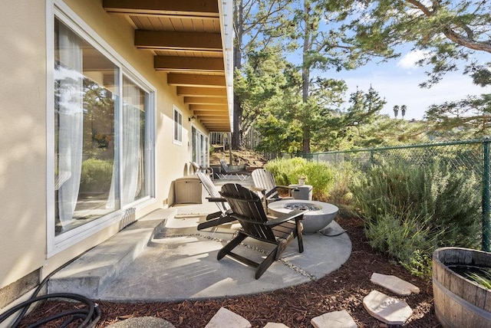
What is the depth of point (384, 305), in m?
1.803
